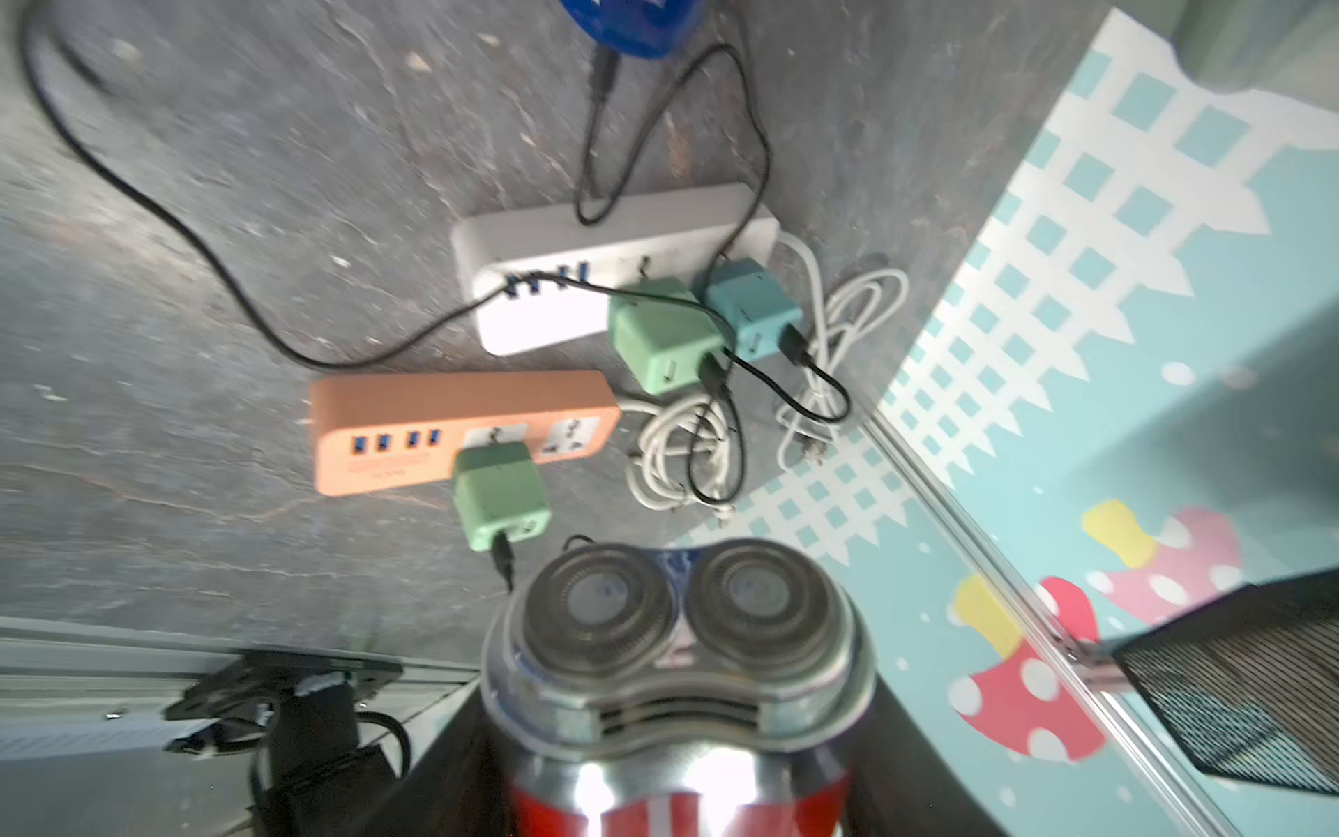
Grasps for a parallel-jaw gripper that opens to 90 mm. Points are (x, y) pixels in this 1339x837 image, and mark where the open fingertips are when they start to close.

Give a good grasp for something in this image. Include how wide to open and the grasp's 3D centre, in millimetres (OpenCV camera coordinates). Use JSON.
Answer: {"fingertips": [[448, 524], [557, 496]], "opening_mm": 59, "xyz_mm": [-90, 51, 250]}

